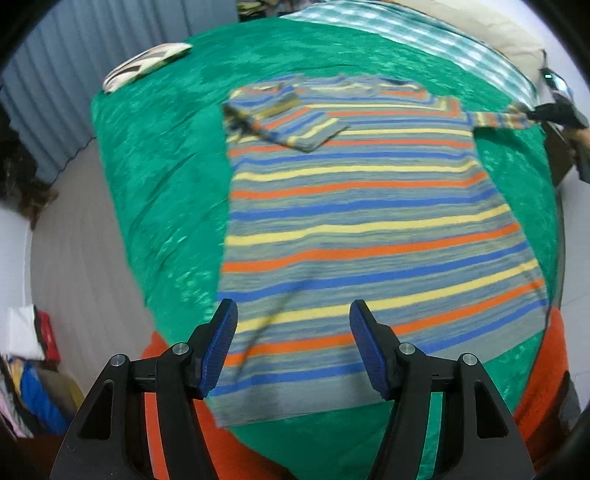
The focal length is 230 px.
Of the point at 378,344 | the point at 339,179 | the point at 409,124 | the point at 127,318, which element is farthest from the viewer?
the point at 127,318

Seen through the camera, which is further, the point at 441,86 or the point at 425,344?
the point at 441,86

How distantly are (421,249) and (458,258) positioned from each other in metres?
0.049

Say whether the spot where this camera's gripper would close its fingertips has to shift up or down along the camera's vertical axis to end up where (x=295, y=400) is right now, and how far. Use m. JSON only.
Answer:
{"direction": "down", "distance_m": 0.086}

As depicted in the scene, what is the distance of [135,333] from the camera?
581mm

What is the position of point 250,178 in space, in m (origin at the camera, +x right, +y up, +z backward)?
(-0.048, 0.076, -0.248)

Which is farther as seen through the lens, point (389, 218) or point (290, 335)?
point (389, 218)

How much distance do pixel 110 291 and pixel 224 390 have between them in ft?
2.661

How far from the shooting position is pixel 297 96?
313mm

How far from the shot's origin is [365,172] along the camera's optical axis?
249 millimetres

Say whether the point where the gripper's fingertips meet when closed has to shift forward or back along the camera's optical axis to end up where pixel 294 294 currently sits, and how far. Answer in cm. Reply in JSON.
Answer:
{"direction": "forward", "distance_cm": 5.8}

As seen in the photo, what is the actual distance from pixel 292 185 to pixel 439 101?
14.97 inches

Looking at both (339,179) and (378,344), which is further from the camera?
(339,179)

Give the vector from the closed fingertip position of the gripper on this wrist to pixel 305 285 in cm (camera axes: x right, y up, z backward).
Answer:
(1.1, 0.1, -6.1)

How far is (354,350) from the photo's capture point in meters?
0.165

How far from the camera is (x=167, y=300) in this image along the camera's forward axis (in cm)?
19.9

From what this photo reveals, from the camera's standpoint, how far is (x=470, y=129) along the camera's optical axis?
0.284 metres

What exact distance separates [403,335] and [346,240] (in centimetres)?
10.2

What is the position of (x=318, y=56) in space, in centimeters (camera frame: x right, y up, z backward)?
(6.7, 50.3, -45.3)

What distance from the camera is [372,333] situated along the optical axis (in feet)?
0.282

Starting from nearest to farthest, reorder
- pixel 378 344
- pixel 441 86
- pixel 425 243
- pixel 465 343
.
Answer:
pixel 378 344 < pixel 465 343 < pixel 425 243 < pixel 441 86

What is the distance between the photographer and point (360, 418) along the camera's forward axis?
0.140m

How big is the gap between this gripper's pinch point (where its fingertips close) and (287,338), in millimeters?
58

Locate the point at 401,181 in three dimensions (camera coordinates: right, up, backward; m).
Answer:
(0.129, 0.076, -0.243)

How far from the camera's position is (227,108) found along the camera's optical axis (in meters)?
0.284
